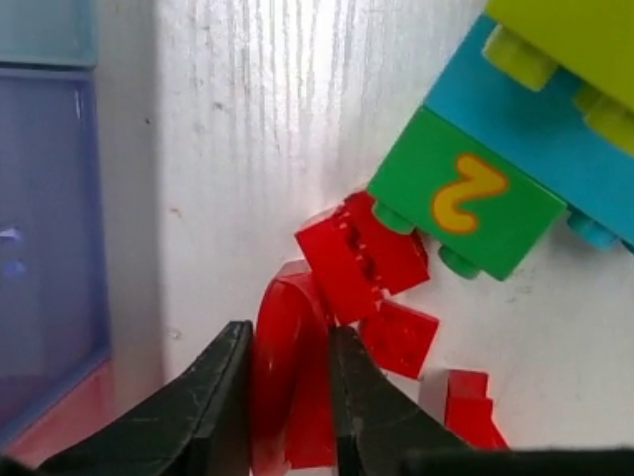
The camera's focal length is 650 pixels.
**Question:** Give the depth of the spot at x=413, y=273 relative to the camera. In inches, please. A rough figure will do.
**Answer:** 6 in

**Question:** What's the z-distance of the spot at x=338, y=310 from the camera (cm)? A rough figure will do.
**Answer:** 15 cm

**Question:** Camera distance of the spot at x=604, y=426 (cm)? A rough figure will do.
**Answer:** 15 cm

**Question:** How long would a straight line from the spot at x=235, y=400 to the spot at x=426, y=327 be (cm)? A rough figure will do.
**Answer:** 6 cm

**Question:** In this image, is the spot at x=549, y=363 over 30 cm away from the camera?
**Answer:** no

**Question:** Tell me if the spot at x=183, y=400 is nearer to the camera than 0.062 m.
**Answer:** no

